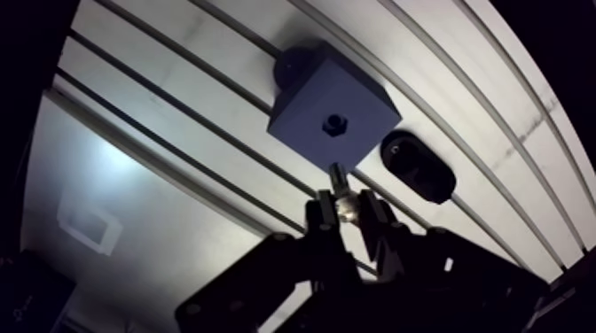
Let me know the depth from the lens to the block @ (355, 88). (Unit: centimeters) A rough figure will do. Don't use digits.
twenty-four centimetres

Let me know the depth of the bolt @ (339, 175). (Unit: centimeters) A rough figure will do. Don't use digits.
twenty centimetres

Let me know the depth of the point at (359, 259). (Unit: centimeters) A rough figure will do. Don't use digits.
forty-three centimetres

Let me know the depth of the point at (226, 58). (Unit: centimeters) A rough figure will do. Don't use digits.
thirty centimetres

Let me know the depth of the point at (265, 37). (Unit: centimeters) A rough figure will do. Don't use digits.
twenty-nine centimetres

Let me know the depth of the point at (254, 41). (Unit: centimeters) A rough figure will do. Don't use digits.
thirty centimetres

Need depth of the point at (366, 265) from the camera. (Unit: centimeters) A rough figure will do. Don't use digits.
forty-three centimetres

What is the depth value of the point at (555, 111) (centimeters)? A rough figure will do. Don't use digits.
twenty-nine centimetres

